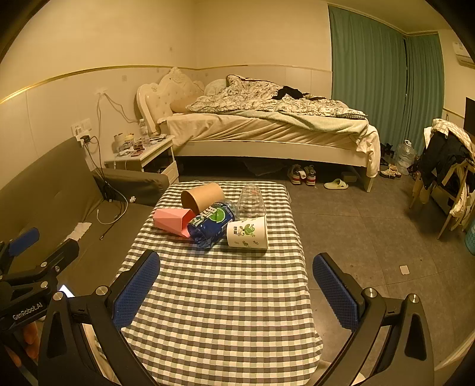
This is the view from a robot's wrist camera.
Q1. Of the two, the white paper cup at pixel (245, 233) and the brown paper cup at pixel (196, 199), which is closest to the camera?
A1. The white paper cup

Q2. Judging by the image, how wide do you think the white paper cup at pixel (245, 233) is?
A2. 8.0 cm

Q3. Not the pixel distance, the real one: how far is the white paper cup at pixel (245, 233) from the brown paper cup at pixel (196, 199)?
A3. 14.1 cm

